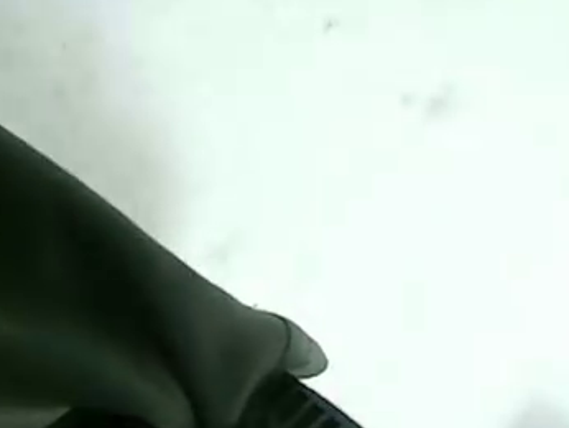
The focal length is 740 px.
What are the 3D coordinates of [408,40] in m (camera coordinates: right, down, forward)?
(0.040, -0.055, 0.245)

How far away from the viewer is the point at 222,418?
0.12 metres

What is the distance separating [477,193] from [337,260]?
0.176 feet

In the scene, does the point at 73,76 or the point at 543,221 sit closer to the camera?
the point at 73,76

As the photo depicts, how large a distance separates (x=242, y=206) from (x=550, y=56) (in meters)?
0.12

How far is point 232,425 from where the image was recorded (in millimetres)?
124

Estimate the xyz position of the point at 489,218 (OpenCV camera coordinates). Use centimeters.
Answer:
(6.6, 0.2, 24.4)

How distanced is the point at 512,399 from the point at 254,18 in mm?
144

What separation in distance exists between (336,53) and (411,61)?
0.03 m

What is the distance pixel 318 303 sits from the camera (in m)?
0.22

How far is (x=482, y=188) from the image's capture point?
24.5 cm

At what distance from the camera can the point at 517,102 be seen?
254mm

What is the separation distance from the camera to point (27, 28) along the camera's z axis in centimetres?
20.9

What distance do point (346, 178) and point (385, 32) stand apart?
1.96 inches

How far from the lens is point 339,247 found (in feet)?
0.74

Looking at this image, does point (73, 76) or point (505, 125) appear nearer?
point (73, 76)

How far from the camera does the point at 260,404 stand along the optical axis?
12.1 centimetres

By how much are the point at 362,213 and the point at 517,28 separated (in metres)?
0.09

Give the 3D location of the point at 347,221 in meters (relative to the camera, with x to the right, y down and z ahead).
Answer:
(0.019, 0.002, 0.229)

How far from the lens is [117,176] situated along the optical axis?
0.21 metres
